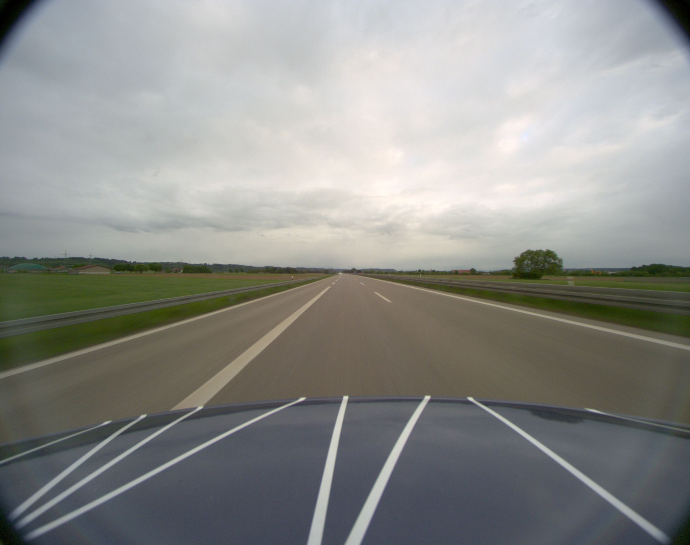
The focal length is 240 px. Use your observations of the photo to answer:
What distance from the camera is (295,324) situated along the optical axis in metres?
7.93

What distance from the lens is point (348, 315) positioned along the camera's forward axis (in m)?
9.44

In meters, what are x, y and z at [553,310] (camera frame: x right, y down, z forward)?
(7.52, 1.29, 8.79)

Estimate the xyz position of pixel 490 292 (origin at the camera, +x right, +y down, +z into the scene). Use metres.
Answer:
(7.54, 0.88, 12.70)

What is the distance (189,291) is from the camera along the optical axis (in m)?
25.4

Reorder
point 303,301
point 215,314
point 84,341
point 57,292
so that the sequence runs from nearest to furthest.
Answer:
point 84,341 < point 215,314 < point 303,301 < point 57,292

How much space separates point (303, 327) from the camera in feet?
24.7

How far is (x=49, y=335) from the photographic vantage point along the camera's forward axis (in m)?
5.26

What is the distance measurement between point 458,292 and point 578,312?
8.68m

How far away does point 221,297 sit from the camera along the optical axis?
1223 centimetres

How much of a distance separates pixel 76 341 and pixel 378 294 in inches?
573

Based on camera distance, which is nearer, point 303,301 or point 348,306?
point 348,306

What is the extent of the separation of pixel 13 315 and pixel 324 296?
15.1m

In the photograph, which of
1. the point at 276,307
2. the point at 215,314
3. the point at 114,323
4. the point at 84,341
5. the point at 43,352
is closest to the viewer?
the point at 43,352

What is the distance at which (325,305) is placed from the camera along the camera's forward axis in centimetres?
1253

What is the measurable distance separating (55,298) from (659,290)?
162ft

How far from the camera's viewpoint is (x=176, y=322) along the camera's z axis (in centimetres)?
888

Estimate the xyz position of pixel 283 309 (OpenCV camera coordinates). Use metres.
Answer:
(-2.97, 1.61, 11.47)

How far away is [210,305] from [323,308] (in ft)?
17.6

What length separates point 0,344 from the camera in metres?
4.54

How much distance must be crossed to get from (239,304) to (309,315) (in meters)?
6.16

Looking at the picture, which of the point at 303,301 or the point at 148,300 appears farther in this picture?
the point at 148,300

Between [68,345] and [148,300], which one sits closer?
[68,345]
